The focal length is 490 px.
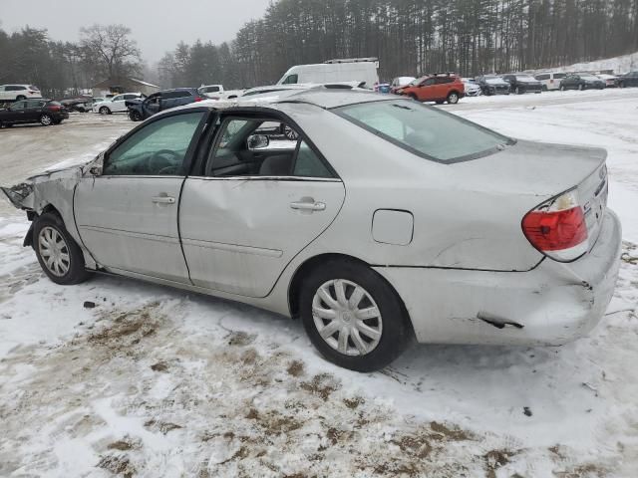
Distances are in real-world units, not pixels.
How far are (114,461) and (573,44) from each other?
291 feet

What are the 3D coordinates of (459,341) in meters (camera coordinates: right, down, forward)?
(0.70, 0.51, 2.47)

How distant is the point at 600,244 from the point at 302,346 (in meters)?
1.79

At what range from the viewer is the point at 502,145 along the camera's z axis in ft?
10.00

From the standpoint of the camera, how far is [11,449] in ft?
7.71

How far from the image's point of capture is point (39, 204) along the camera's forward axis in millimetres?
4344

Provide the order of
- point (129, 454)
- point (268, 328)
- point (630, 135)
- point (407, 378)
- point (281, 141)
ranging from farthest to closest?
point (630, 135), point (281, 141), point (268, 328), point (407, 378), point (129, 454)

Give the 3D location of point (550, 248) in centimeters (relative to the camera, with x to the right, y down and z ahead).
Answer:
(101, 4, 216)

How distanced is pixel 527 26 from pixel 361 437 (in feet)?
274

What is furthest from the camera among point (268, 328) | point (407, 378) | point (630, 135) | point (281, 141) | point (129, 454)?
point (630, 135)

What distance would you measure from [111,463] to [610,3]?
91902mm

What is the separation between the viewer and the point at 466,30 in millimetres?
70000

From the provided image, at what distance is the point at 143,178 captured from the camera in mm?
3518

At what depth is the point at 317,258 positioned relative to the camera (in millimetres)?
2758

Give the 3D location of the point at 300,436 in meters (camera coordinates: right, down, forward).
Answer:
(-0.09, 0.95, 2.36)

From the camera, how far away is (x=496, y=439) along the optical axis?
7.45ft

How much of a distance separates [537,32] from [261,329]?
3310 inches

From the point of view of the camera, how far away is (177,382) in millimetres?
2828

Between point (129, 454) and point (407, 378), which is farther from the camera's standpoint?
point (407, 378)

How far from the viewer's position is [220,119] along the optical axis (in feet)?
10.7

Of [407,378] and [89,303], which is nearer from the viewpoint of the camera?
[407,378]

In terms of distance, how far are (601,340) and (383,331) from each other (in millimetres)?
1451

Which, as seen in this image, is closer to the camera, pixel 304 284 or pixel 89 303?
pixel 304 284
